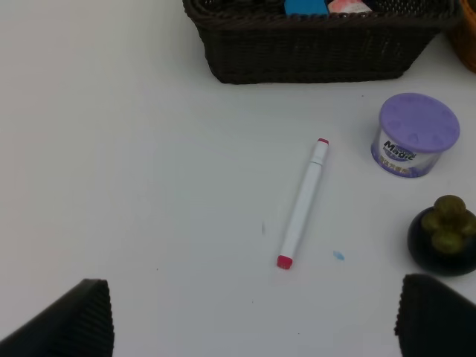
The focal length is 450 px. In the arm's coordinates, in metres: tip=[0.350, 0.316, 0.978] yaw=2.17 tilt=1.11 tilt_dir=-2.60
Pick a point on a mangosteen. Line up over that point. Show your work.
Mangosteen: pixel (444, 234)
Spot straight below the gripper: below the picture
Gap right in the picture ≈ 0.187 m
Gap up in the picture ≈ 0.151 m
Picture right, in the arm's axes = (cos(yaw), sin(yaw)) = (cos(2.17), sin(2.17)) = (-0.564, 0.826)
Picture up, in the arm's axes = (-sin(yaw), cos(yaw)) = (-0.826, -0.564)
Move = gap right * picture right + gap up * picture up = 0.187 * (-0.564, 0.826) + 0.151 * (-0.826, -0.564) = (-0.230, 0.069) m
Target = tip + move = (0.350, 0.316) + (-0.230, 0.069) = (0.120, 0.385) m
Length of the move = sqrt((-0.230)^2 + 0.069^2) = 0.240 m
Lined up before moving (within 0.02 m)? 0.240 >= 0.02, so no
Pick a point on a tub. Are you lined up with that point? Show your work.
Tub: pixel (416, 135)
Spot straight below the gripper: below the picture
Gap right in the picture ≈ 0.189 m
Gap up in the picture ≈ 0.261 m
Picture right, in the arm's axes = (cos(yaw), sin(yaw)) = (cos(2.17), sin(2.17)) = (-0.564, 0.826)
Picture up, in the arm's axes = (-sin(yaw), cos(yaw)) = (-0.826, -0.564)
Move = gap right * picture right + gap up * picture up = 0.189 * (-0.564, 0.826) + 0.261 * (-0.826, -0.564) = (-0.322, 0.009) m
Target = tip + move = (0.350, 0.316) + (-0.322, 0.009) = (0.028, 0.325) m
Length of the move = sqrt((-0.322)^2 + 0.009^2) = 0.322 m
Lined up (within 0.02 m)? 0.322 >= 0.02, so no
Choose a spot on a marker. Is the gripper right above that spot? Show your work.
Marker: pixel (303, 204)
Spot straight below the gripper: below the picture
Gap right in the picture ≈ 0.083 m
Gap up in the picture ≈ 0.207 m
Picture right, in the arm's axes = (cos(yaw), sin(yaw)) = (cos(2.17), sin(2.17)) = (-0.564, 0.826)
Picture up, in the arm's axes = (-sin(yaw), cos(yaw)) = (-0.826, -0.564)
Move = gap right * picture right + gap up * picture up = 0.083 * (-0.564, 0.826) + 0.207 * (-0.826, -0.564) = (-0.218, -0.048) m
Target = tip + move = (0.350, 0.316) + (-0.218, -0.048) = (0.132, 0.268) m
Length of the move = sqrt((-0.218)^2 + (-0.048)^2) = 0.223 m
Lined up (within 0.02 m)? 0.223 >= 0.02, so no
